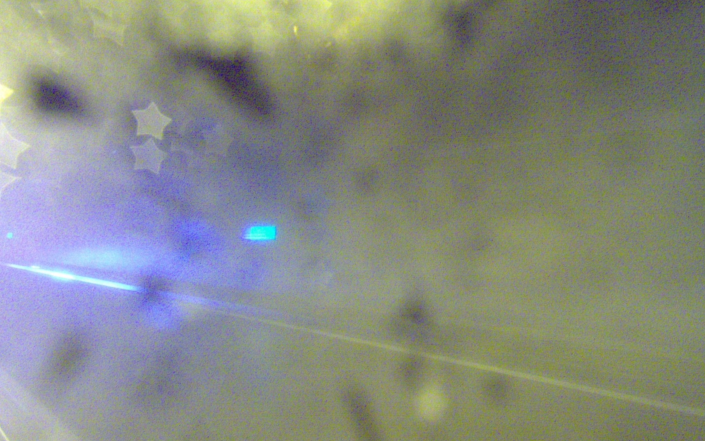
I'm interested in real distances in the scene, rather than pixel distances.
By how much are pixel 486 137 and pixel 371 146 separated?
83.9 inches

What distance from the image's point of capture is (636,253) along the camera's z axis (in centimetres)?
514

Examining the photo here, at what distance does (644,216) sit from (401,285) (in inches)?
137

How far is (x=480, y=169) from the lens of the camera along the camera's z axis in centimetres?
644

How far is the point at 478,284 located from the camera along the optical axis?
632cm

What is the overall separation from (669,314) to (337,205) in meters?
5.35

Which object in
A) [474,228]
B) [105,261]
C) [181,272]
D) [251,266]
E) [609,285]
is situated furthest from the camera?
[105,261]

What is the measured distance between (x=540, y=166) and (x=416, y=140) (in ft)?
6.63

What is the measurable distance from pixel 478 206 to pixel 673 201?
232 centimetres

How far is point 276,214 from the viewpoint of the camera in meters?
9.41

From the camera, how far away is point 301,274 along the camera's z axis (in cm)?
868

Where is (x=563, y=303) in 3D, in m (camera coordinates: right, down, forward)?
(2.71, 1.04, 5.52)

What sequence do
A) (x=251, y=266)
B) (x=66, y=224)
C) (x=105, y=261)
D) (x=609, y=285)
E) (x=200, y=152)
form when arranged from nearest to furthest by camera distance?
(x=609, y=285), (x=251, y=266), (x=200, y=152), (x=105, y=261), (x=66, y=224)

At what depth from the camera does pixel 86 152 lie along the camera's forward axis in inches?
614

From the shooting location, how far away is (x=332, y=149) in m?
8.33

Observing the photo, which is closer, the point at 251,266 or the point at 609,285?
the point at 609,285

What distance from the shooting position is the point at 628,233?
5220mm

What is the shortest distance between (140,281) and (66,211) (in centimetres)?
926

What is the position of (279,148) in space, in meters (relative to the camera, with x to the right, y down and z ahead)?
(-1.58, -1.51, 9.22)

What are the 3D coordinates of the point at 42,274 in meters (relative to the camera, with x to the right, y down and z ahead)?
(-11.93, 2.03, 16.04)

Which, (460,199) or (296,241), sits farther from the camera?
(296,241)

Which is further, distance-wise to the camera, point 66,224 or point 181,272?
point 66,224

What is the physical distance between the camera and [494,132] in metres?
6.23
